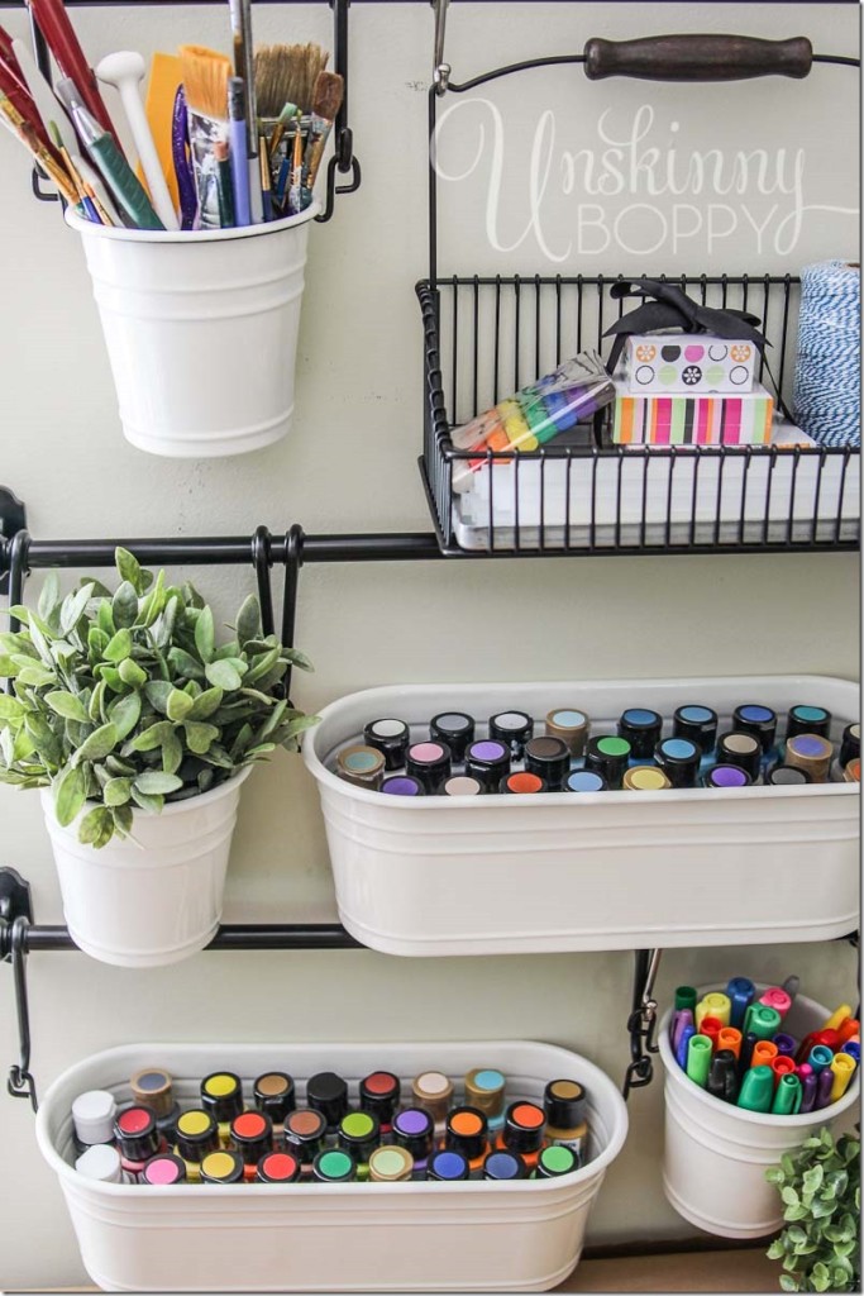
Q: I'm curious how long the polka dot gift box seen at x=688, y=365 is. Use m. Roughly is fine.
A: 0.07 meters
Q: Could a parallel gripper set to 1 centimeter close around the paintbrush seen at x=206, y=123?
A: No
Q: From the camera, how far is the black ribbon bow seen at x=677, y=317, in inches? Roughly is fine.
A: 45 inches
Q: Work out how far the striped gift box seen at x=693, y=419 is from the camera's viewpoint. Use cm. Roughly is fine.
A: 115 centimeters
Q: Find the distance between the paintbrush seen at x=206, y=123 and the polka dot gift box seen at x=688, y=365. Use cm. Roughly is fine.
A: 29 centimeters
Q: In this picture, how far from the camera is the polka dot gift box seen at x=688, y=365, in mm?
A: 1140 millimeters
